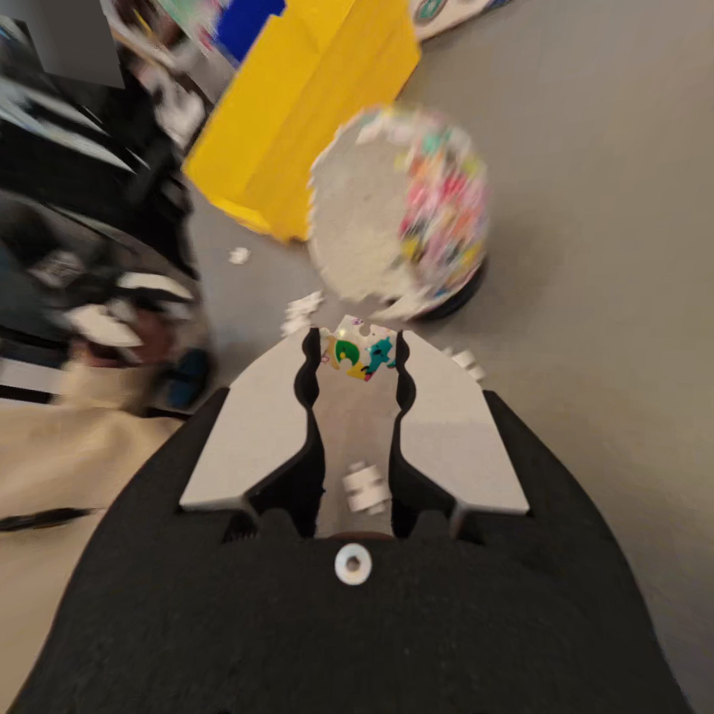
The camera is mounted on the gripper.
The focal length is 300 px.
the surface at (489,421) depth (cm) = 8.1
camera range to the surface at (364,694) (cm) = 3.7
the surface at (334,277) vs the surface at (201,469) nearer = surface at (201,469)
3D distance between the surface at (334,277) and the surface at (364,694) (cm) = 19.7
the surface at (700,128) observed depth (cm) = 18.7
